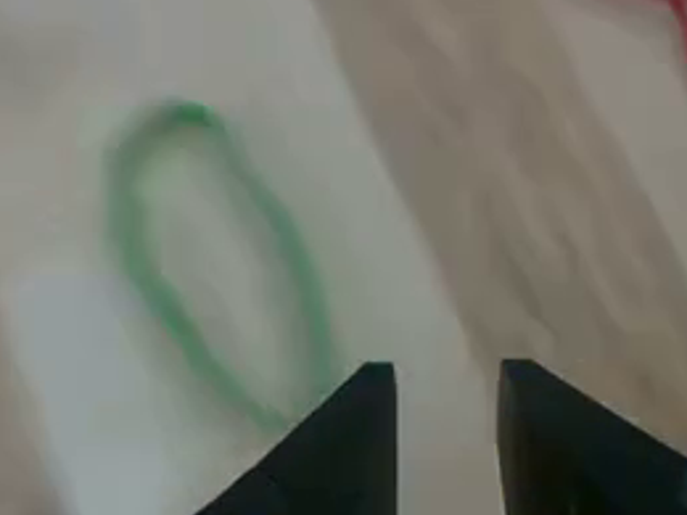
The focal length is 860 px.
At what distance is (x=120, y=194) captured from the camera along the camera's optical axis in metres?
0.19

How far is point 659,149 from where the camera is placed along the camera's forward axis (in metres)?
0.18

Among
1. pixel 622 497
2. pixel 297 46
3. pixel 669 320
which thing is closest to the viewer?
pixel 622 497

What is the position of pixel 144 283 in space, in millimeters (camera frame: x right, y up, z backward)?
(-42, -6, -183)

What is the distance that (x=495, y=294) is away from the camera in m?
0.17

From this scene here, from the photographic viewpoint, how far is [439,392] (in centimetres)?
17.2

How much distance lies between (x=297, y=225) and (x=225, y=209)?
0.02m

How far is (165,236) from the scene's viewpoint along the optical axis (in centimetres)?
18.5

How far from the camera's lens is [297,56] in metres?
0.19

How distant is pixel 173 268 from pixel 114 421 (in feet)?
0.11

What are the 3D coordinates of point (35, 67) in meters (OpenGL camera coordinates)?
(-0.070, 0.043, -0.196)

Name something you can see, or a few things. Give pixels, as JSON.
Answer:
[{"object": "green band", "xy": [220, 286]}]

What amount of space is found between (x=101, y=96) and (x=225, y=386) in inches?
2.81

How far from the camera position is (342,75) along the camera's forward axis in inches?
7.44

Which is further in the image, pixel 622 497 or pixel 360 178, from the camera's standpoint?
pixel 360 178

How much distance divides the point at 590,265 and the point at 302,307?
6.0 cm

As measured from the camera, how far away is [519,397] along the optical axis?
9.4 cm

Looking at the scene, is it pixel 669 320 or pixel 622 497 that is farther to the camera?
pixel 669 320
